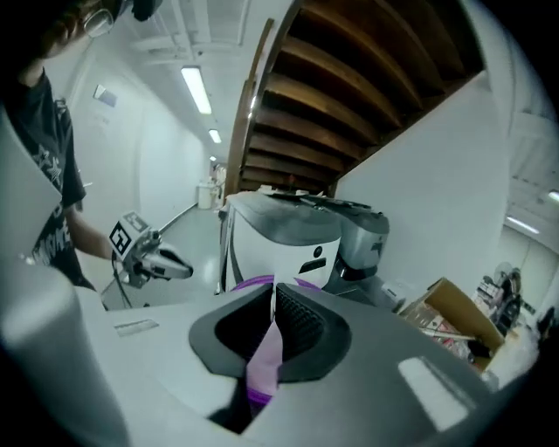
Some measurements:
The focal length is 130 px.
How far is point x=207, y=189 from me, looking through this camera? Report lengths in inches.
154.6 in
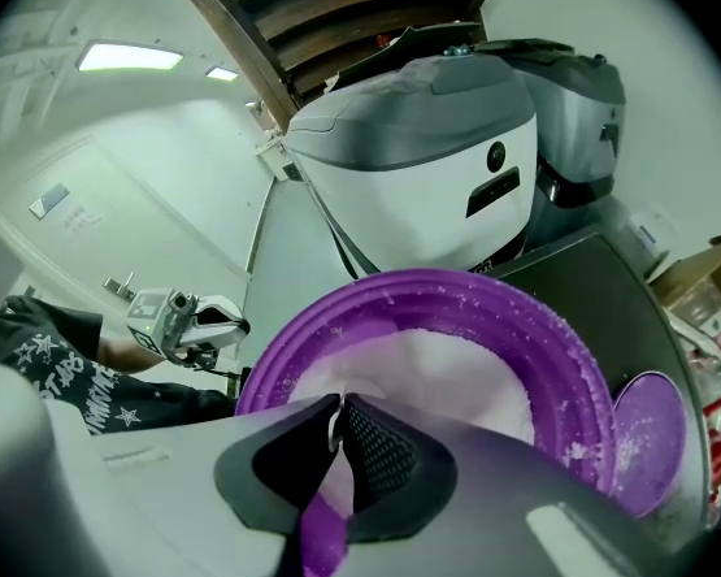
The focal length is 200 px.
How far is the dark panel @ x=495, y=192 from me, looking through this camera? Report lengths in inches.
12.2 in
